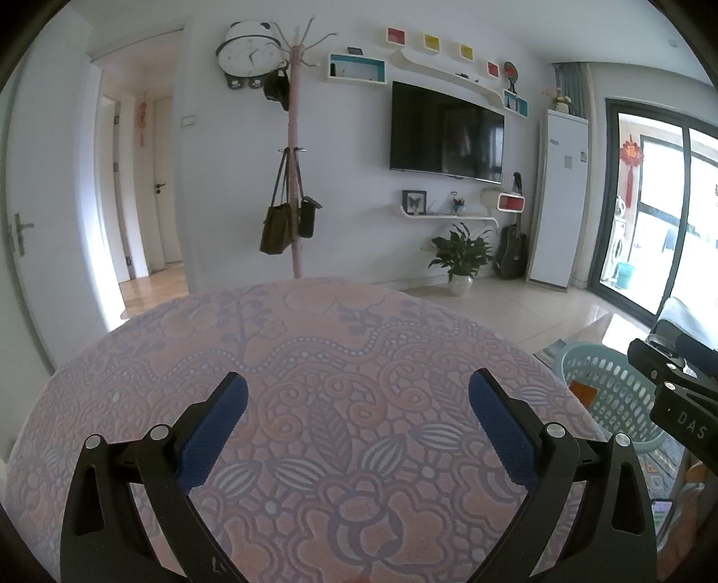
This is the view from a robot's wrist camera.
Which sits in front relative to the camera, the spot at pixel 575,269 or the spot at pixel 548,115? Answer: the spot at pixel 548,115
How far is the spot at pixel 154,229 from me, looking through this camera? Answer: 2.29 m
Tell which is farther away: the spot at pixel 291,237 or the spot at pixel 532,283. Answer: the spot at pixel 532,283
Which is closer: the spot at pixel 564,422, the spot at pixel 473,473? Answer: the spot at pixel 473,473
